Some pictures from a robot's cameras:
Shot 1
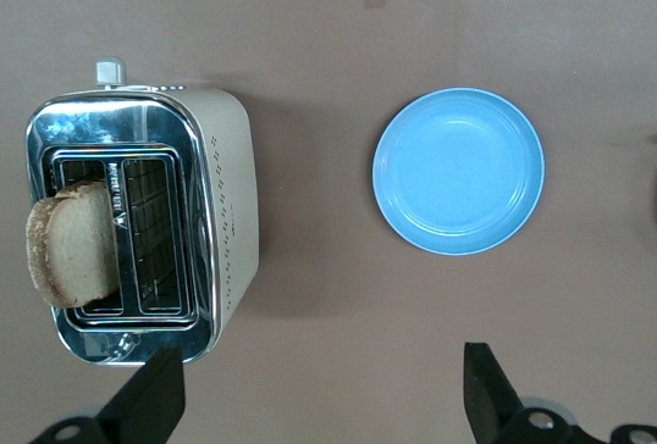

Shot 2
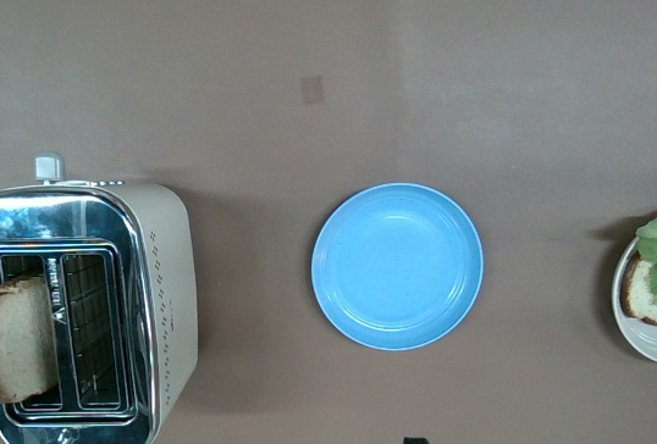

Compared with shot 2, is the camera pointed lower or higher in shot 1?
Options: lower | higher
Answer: lower
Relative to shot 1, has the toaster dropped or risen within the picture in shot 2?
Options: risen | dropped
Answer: dropped
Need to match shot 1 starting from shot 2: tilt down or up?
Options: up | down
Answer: down
